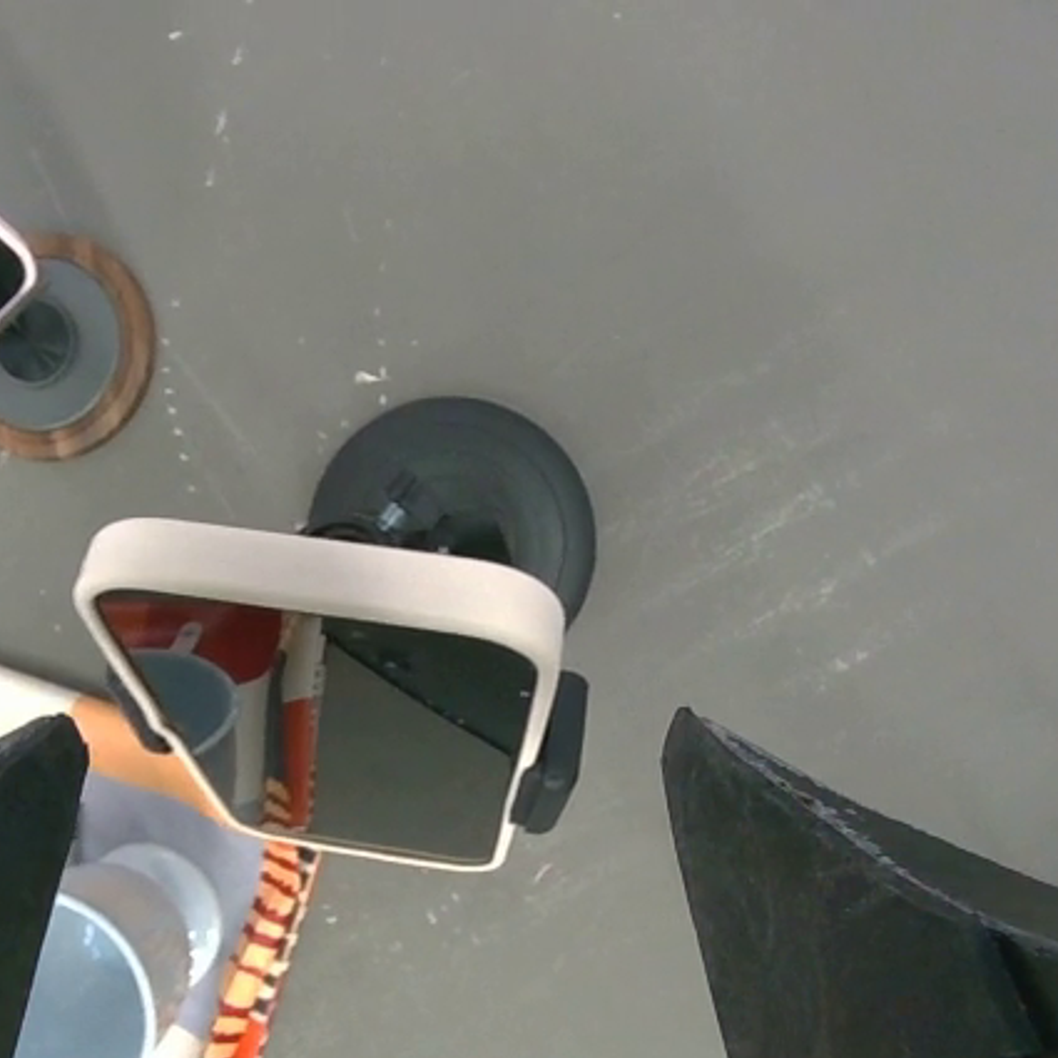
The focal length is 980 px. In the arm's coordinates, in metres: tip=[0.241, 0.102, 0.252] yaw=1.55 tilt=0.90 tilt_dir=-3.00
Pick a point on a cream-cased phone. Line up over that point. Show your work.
Cream-cased phone: at (349, 698)
Spot straight below the gripper: (412, 717)
Error right in the image ≈ -0.012 m
Error up in the image ≈ 0.004 m
Image right, in the arm's axes = (cos(yaw), sin(yaw)) = (cos(1.55), sin(1.55)) = (0.021, 1.000)
Image up, in the arm's axes = (-sin(yaw), cos(yaw)) = (-1.000, 0.021)
Move = error right * image right + error up * image up = -0.012 * (0.021, 1.000) + 0.004 * (-1.000, 0.021) = (-0.004, -0.012) m
Target = tip + move = (0.241, 0.102) + (-0.004, -0.012) = (0.237, 0.090) m
Length of the move = sqrt((-0.004)^2 + (-0.012)^2) = 0.013 m
Lined up before the move (within 0.02 m)? 0.013 < 0.02, so yes
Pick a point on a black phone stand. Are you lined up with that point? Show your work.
Black phone stand: at (486, 496)
Spot straight below the gripper: (412, 717)
Error right in the image ≈ -0.005 m, after correcting for the viewing angle (in raw pixels, the point is right of the landing spot)
Error up in the image ≈ 0.065 m
Image right, in the arm's axes = (cos(yaw), sin(yaw)) = (cos(1.55), sin(1.55)) = (0.021, 1.000)
Image up, in the arm's axes = (-sin(yaw), cos(yaw)) = (-1.000, 0.021)
Move = error right * image right + error up * image up = -0.005 * (0.021, 1.000) + 0.065 * (-1.000, 0.021) = (-0.065, -0.004) m
Target = tip + move = (0.241, 0.102) + (-0.065, -0.004) = (0.176, 0.098) m
Length of the move = sqrt((-0.065)^2 + (-0.004)^2) = 0.065 m
Lined up (within 0.02 m)? 0.065 >= 0.02, so no
